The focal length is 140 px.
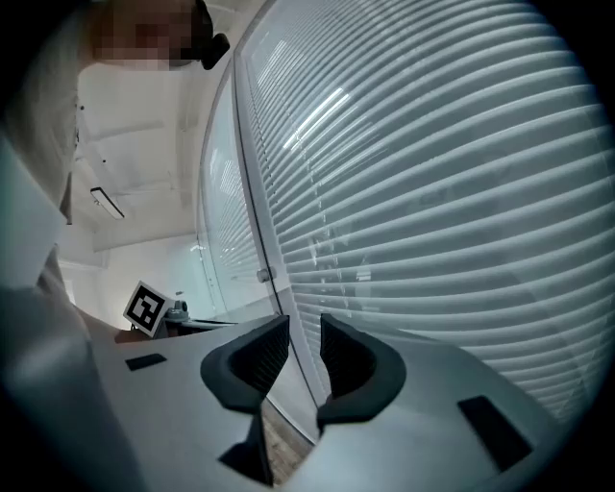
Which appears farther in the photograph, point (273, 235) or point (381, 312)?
point (273, 235)

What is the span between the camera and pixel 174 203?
2.39 m

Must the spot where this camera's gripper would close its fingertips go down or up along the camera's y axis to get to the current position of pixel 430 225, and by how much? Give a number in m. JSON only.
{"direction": "up", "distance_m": 0.069}

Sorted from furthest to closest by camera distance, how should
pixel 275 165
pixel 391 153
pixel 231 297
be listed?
pixel 231 297 → pixel 275 165 → pixel 391 153

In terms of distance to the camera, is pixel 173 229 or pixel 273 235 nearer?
pixel 273 235

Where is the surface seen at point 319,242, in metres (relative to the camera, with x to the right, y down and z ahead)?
(0.019, 0.001, 0.219)

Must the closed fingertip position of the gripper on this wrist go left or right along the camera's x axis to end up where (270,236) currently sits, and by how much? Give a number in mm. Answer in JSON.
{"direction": "left", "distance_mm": 74}

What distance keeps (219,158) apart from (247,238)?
0.52 m

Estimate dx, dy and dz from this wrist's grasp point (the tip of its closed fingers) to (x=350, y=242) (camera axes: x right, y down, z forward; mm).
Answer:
(62, -53, 73)

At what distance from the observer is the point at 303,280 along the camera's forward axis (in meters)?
0.26

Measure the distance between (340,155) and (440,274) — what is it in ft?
0.57

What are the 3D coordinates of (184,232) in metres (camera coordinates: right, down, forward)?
(-3.123, -0.260, 3.040)

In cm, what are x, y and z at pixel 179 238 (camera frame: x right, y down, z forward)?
(-320.1, -8.7, 295.0)

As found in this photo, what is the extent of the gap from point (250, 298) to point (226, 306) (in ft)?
2.83

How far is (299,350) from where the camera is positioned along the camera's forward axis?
0.30 meters

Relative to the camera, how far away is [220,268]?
935mm

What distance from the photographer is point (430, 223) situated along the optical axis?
110 millimetres

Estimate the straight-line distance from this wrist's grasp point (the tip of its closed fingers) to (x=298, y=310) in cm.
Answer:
20.3

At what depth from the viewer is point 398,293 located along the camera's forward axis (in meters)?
0.14

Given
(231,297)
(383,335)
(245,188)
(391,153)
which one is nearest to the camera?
(391,153)

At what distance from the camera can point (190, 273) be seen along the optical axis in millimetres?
2927

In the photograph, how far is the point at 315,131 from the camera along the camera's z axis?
0.19m

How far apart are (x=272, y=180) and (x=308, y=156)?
0.367 ft

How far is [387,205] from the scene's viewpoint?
0.452 feet

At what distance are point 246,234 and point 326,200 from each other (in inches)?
11.99
